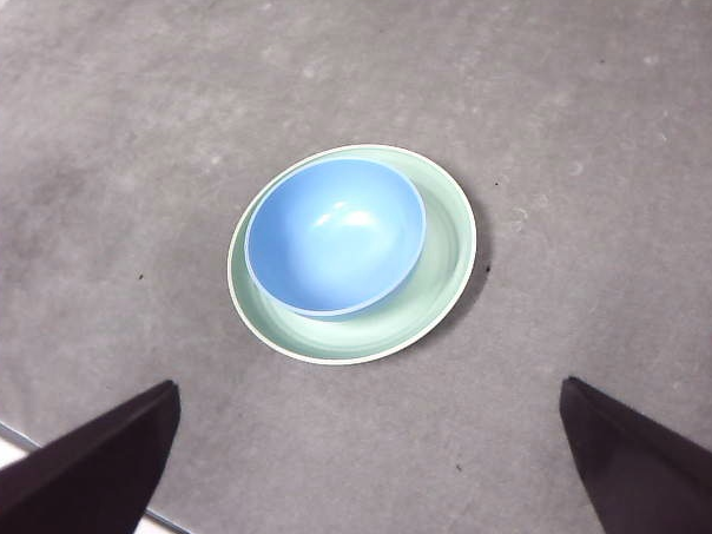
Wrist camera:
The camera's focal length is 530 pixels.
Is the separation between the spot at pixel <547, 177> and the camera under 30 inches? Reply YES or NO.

YES.

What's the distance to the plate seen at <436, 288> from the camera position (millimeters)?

Close to 413 millimeters.

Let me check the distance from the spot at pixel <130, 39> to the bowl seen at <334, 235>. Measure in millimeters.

approx 411 millimeters

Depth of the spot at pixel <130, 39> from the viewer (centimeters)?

Maybe 65.8 centimeters.

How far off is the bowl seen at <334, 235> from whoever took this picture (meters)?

Close to 0.455 meters.

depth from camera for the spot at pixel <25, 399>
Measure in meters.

0.441 meters.

